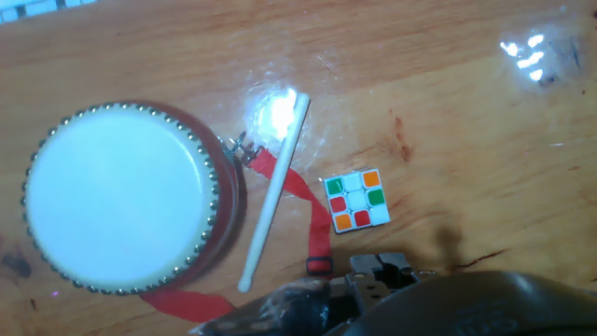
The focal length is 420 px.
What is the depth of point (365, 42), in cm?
47.4
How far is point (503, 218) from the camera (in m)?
0.475
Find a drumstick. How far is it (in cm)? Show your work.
Pixel: (301, 105)
Edge pixels: (243, 291), (304, 94)
Apparent size = √((304 - 243)² + (291 - 94)²) = 206 px
Physical size ≈ 22.8 cm
Distance from the camera = focal length · physical size / apparent size = 420 · 22.8 / 206 = 46.5 cm
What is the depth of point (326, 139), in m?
0.472
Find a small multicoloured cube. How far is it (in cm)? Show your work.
Pixel: (353, 189)
Edge pixels: (349, 172), (363, 227)
Apparent size = √((363 - 349)² + (227 - 172)²) = 57 px
Physical size ≈ 5.5 cm
Distance from the camera = focal length · physical size / apparent size = 420 · 5.5 / 57 = 40.5 cm
